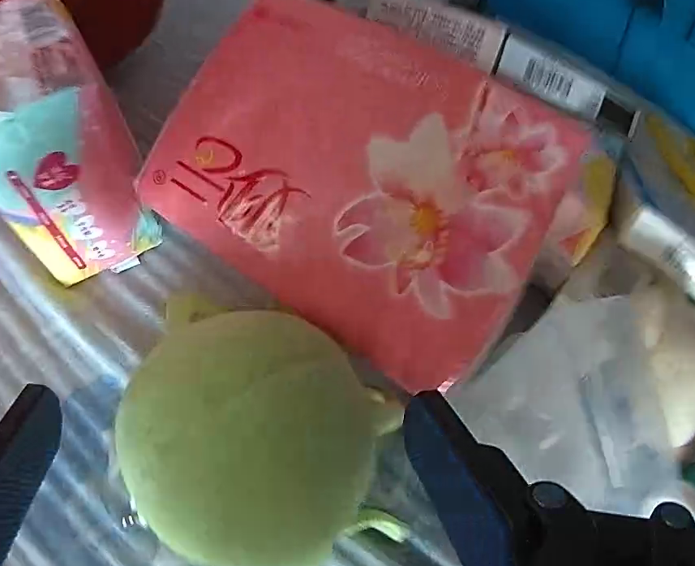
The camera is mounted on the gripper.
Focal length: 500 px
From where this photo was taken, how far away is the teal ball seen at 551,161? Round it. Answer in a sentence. I can't spot any teal ball.
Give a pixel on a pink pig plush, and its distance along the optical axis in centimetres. I can't spot any pink pig plush.
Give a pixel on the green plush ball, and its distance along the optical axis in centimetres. 243,439, 10 centimetres
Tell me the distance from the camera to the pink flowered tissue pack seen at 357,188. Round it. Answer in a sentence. Seen from the camera, the pink flowered tissue pack seen at 357,188 lies at a depth of 13 centimetres.
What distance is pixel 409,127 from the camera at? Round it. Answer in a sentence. Pixel 409,127 has a depth from the camera of 13 centimetres.
